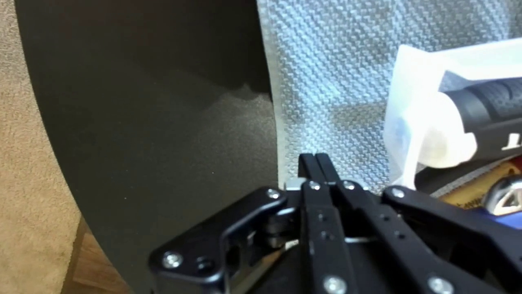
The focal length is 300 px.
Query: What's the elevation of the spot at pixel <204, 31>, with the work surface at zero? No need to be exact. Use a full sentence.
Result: Measured up from the work surface, the spot at pixel <204, 31> is at 0 cm.
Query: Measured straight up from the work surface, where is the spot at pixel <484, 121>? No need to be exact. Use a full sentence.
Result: Relative to the work surface, the height of the spot at pixel <484, 121> is 5 cm.
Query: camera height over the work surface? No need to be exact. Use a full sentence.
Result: The camera is 20 cm above the work surface.
